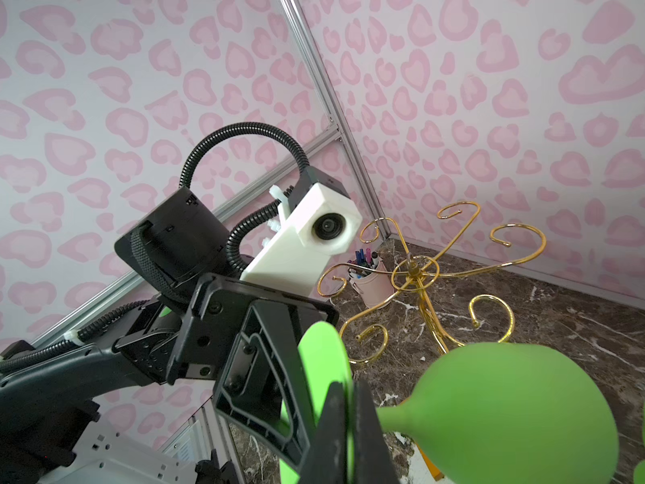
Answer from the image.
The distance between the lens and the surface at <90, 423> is 383 millimetres.
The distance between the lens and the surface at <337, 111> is 800 millimetres.
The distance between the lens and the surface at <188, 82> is 641 millimetres.
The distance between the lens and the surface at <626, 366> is 388 millimetres.
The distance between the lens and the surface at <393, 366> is 592 millimetres.
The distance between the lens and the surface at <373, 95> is 681 millimetres.
